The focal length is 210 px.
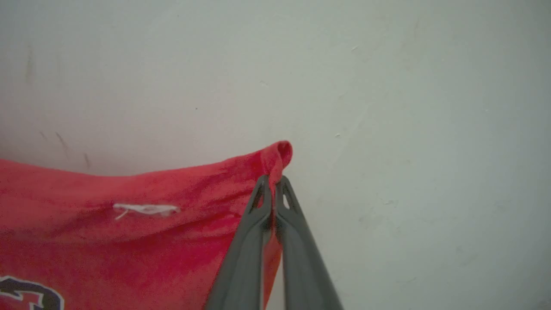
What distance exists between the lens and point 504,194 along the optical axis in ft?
0.679

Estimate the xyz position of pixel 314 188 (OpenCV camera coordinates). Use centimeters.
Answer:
(3.7, 3.2, 19.3)

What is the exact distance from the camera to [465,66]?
149 mm

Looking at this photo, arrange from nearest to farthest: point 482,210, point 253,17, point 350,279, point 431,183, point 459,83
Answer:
point 253,17 < point 459,83 < point 431,183 < point 482,210 < point 350,279

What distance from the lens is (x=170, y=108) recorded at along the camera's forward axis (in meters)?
0.154

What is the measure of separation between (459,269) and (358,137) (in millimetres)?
257

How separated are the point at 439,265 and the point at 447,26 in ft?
0.890

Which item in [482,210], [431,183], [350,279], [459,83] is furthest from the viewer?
[350,279]

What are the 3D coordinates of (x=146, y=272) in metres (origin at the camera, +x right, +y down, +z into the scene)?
(-0.109, 0.101, 0.177)

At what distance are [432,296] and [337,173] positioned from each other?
278mm

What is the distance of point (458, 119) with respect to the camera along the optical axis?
0.166 meters

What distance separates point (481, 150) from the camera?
7.11 inches

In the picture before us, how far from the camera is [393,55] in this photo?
14.3cm

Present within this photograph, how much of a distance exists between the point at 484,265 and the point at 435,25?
316 millimetres

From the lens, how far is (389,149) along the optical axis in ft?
0.578

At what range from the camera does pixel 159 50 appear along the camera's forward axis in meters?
0.135

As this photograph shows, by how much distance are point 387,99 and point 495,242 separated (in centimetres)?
25.0

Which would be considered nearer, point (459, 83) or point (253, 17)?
point (253, 17)

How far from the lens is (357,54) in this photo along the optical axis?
0.142 metres

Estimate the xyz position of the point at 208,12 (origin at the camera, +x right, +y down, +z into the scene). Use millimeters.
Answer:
(-40, -86, 128)

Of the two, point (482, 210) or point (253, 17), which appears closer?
point (253, 17)

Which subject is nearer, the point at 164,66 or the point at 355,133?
the point at 164,66

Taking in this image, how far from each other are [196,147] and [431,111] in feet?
0.612
